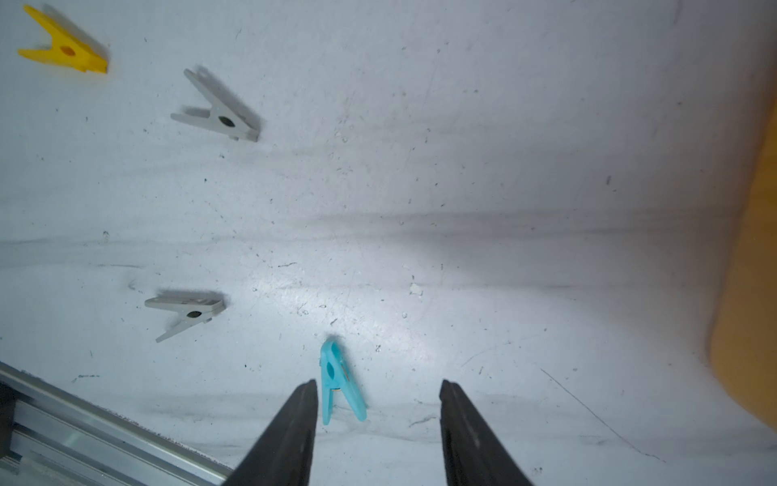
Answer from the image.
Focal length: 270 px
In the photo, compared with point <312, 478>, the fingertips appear higher.
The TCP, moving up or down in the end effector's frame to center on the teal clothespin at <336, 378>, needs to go 7 cm down.
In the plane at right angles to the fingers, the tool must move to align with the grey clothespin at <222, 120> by 10 cm to the left and 8 cm up.
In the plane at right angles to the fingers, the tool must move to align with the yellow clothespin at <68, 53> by 20 cm to the left and 11 cm up.
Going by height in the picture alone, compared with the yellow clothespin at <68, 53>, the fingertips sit lower.
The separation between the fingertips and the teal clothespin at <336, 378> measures 10 cm.
